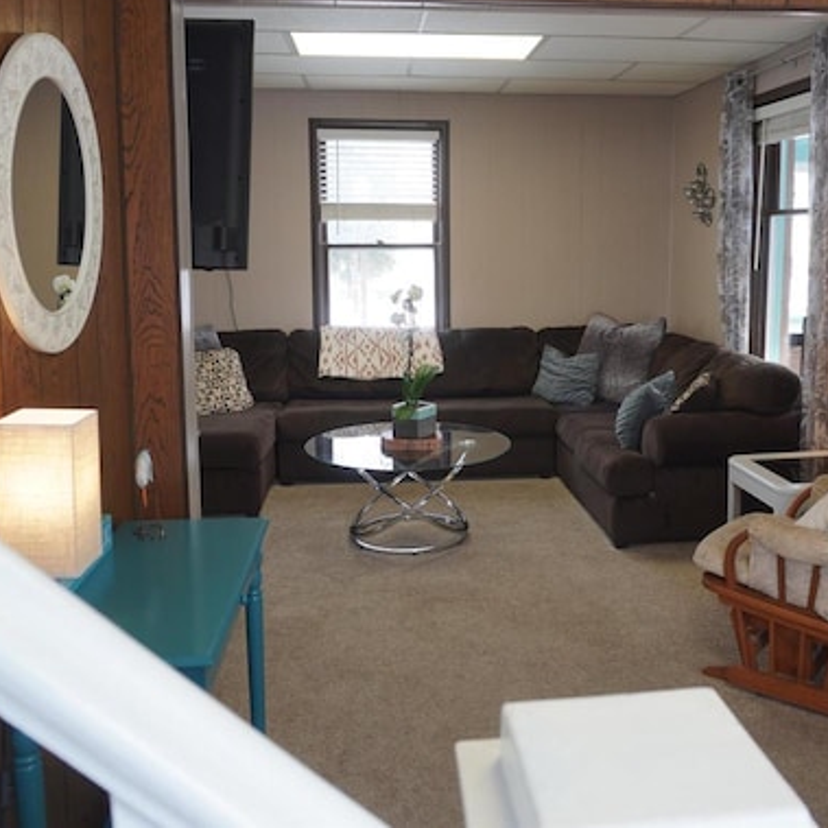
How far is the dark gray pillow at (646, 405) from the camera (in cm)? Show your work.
Opposite edges: (672, 370), (617, 441)
Real size: about 44.3 cm
Apparent size = sqrt((672 - 617)^2 + (441 - 370)^2) = 90 px
Focal length: about 940 px
Distance = focal length * real size / apparent size = 940 * 44.3 / 90 = 462.7 cm
